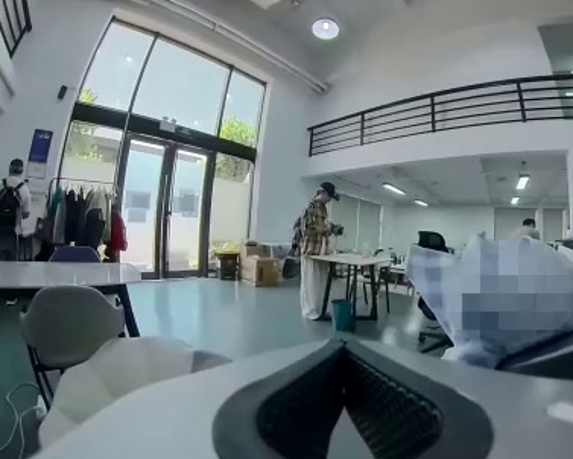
Input: Find a railed gallery and give the pixel.
Output: (458, 107)
